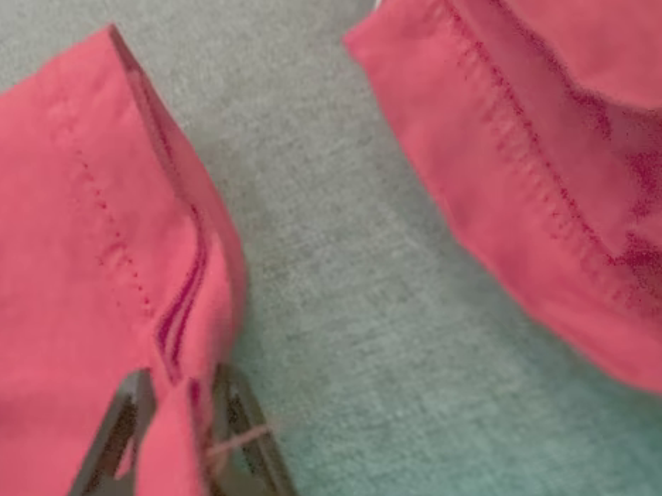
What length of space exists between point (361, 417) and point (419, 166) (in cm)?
3.8

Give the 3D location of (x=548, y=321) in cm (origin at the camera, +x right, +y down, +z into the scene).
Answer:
(2.6, 0.9, 9.3)

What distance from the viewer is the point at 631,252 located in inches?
3.75

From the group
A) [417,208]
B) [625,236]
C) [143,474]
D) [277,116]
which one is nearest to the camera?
[143,474]

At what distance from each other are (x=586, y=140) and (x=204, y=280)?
0.053 m

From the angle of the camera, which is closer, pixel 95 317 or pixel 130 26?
pixel 95 317

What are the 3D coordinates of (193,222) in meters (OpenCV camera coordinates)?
(-0.021, -0.004, 0.109)

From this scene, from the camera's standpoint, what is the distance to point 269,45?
0.170 metres

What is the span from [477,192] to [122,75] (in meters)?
0.062

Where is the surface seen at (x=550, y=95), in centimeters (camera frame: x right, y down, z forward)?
(2.8, -1.9, 10.2)

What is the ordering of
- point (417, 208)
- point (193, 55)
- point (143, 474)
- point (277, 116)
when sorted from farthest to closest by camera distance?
point (193, 55), point (277, 116), point (417, 208), point (143, 474)

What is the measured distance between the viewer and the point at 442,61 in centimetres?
11.4

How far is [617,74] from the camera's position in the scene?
88mm

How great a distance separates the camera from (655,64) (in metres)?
0.090

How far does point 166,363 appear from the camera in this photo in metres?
0.094

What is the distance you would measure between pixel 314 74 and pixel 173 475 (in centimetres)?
10.7

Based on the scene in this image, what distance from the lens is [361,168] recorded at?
0.446 ft

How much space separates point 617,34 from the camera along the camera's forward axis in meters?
0.094

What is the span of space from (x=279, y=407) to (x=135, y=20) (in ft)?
0.436

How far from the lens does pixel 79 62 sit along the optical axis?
126mm

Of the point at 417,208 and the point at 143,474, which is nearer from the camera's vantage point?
the point at 143,474

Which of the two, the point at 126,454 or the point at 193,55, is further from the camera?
the point at 193,55

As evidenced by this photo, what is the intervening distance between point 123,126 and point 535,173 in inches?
2.51
